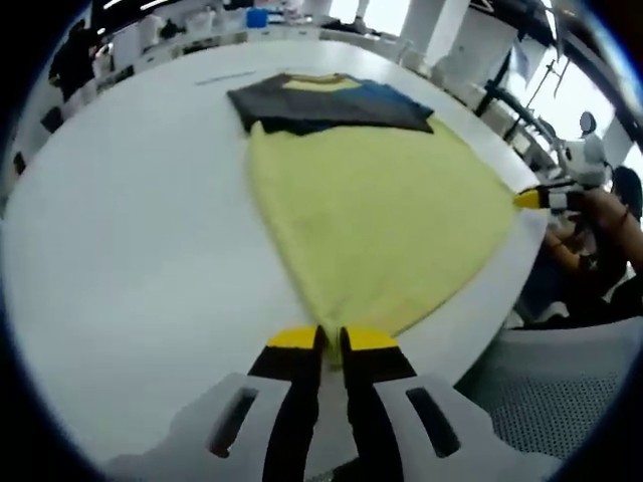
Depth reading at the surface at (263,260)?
about 135 millimetres
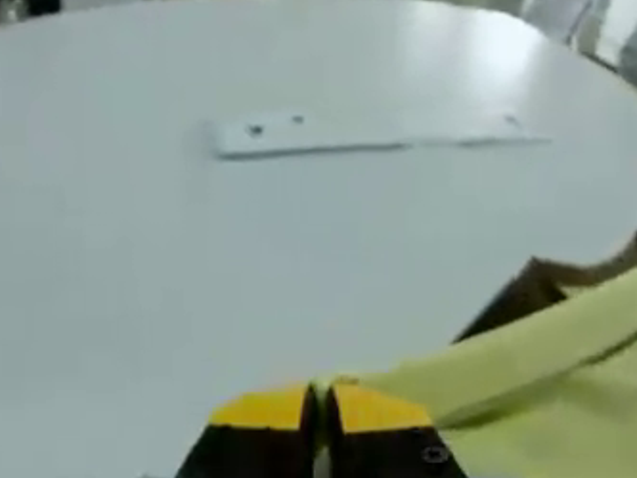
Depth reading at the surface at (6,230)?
about 180 millimetres
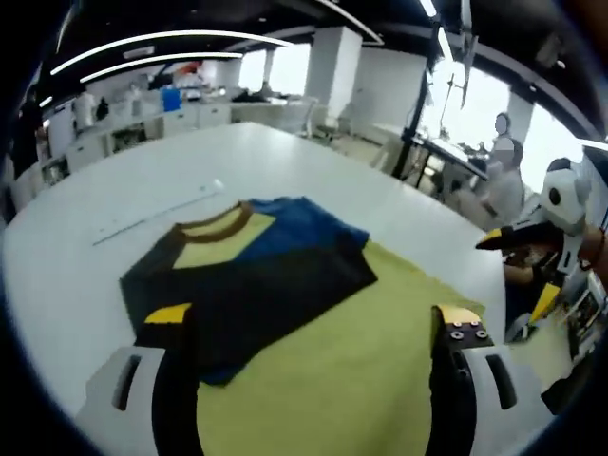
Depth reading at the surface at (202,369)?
about 124 millimetres
